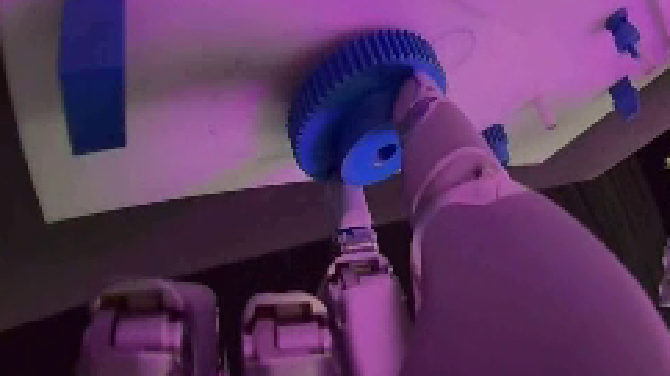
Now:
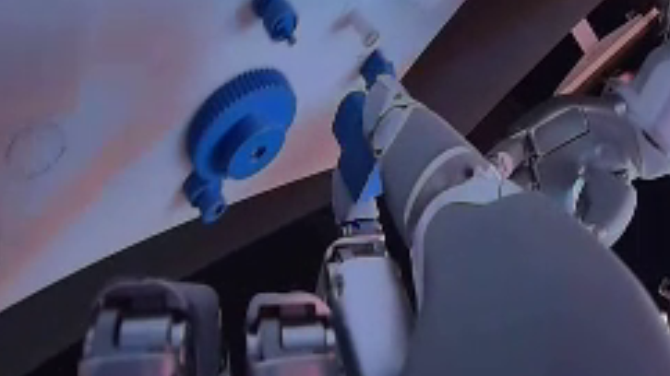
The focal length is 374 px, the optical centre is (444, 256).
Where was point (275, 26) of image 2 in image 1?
[625, 40]
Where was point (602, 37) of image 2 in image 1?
out of view
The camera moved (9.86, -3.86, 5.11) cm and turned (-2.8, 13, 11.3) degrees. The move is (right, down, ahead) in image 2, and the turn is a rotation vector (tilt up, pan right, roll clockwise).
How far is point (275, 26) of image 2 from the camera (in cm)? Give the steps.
Same point in image 1: (625, 40)
Lens distortion: too large to triangulate
Estimated depth ≈ 12.5 cm
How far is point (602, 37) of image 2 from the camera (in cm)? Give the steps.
Same point in image 1: out of view, so can't triangulate
Estimated depth ≈ 144.2 cm
